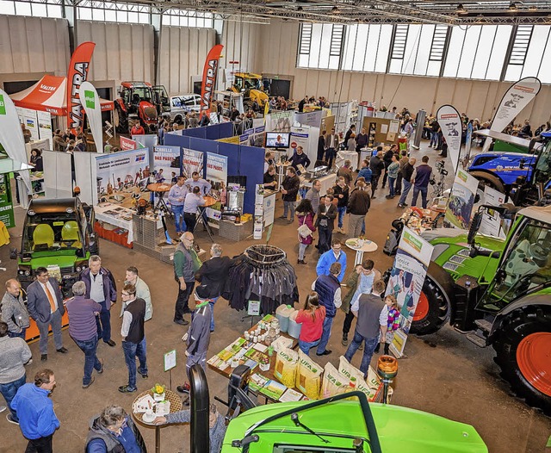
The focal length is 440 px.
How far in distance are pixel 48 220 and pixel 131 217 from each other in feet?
6.86

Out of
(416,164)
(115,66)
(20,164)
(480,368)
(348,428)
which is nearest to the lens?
(348,428)

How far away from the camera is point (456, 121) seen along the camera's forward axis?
38.6 ft

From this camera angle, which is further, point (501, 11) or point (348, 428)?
point (501, 11)

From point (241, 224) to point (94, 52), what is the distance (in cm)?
1593

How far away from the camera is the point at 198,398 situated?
285cm

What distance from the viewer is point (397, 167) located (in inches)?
540

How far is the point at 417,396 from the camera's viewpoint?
5957mm

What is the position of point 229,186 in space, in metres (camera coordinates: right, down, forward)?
(-1.12, -0.97, 10.74)

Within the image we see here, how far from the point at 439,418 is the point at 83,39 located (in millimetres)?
22412

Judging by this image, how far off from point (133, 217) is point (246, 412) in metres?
6.71

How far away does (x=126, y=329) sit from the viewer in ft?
17.2

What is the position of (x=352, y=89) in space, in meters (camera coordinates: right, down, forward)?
(5.12, -9.06, 29.34)

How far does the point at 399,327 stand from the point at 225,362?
260 cm

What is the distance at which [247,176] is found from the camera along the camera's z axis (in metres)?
11.2

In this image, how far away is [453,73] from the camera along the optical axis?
84.0 ft

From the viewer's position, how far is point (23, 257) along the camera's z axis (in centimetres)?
715

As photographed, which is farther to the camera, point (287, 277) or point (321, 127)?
point (321, 127)

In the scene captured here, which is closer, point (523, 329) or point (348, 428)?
point (348, 428)

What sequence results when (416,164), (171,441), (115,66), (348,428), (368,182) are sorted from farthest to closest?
1. (115,66)
2. (416,164)
3. (368,182)
4. (171,441)
5. (348,428)

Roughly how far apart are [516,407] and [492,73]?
913 inches

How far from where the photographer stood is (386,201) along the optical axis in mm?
14055

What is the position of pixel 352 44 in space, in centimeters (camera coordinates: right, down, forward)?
(502, -1185, 2877)
